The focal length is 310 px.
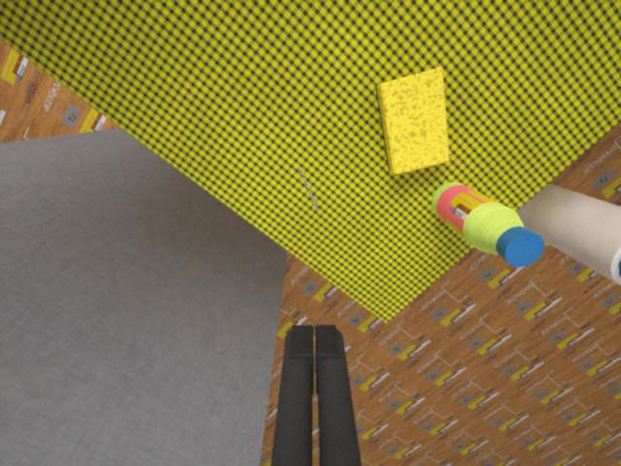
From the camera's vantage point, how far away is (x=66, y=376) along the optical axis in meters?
0.399

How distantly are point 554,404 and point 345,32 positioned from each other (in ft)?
6.933

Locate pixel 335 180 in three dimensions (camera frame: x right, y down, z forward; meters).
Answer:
(0.029, -0.061, 0.353)

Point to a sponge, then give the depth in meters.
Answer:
(414, 121), 0.303 meters

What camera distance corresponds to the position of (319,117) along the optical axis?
326 millimetres

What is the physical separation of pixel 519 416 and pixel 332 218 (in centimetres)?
195.5

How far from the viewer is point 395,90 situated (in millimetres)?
292

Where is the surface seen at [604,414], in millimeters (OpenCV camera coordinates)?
(1579, 970, 1638)

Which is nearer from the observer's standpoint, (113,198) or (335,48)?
(335,48)

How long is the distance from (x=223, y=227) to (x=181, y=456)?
2.155ft

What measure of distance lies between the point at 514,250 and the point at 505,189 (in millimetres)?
152

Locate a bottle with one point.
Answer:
[487, 224]

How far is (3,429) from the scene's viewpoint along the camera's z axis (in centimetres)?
32.5

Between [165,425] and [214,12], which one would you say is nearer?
[214,12]

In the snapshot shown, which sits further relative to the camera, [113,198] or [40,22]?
[113,198]

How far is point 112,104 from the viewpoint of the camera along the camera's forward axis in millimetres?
319

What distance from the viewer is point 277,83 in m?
0.313

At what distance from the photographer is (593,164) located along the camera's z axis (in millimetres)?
1118

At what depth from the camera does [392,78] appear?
312mm
